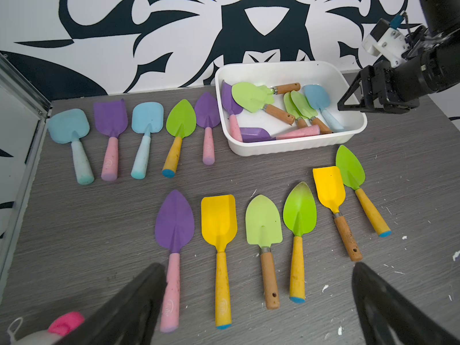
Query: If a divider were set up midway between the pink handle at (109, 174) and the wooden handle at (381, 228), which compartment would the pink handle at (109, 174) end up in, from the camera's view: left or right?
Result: left
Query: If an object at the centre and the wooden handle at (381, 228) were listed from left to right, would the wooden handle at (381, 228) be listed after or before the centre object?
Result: after
